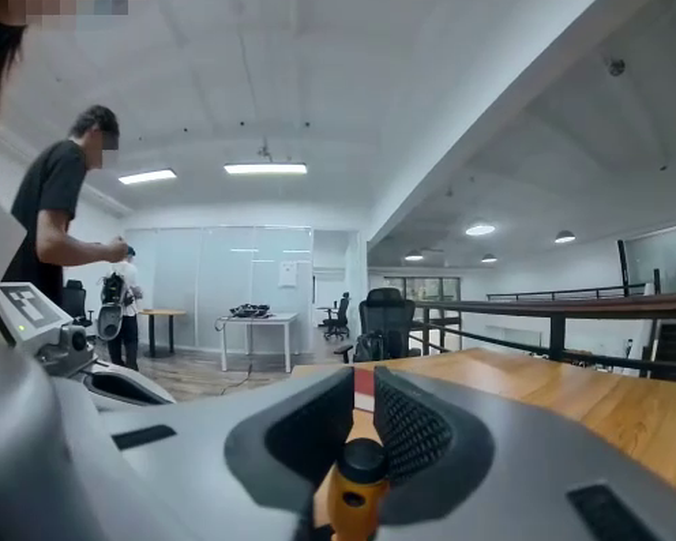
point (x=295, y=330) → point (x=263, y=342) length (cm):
60.5
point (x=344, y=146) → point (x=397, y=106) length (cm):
122.9
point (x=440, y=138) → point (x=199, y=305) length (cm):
444.8
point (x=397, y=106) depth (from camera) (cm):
220.7
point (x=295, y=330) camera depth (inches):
145.3
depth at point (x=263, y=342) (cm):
355.8
